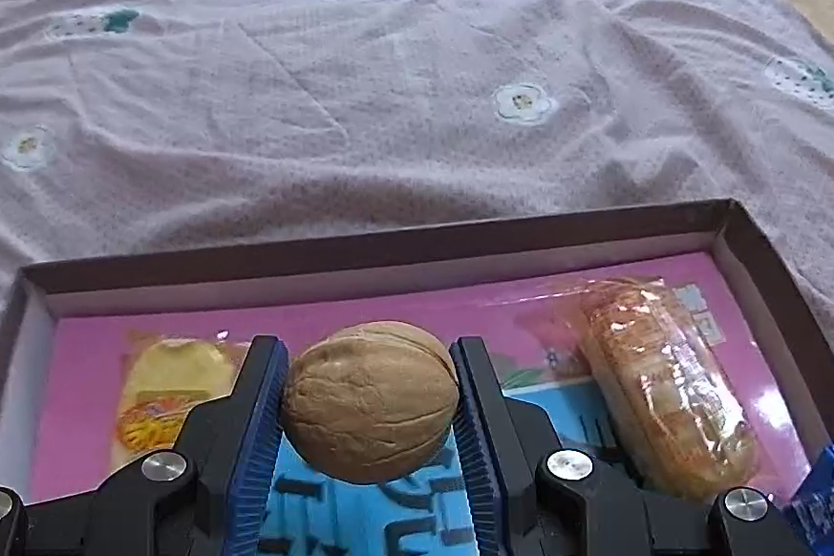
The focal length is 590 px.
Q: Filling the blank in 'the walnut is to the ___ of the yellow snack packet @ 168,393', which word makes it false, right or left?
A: left
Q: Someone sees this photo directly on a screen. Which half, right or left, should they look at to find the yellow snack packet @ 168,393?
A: left
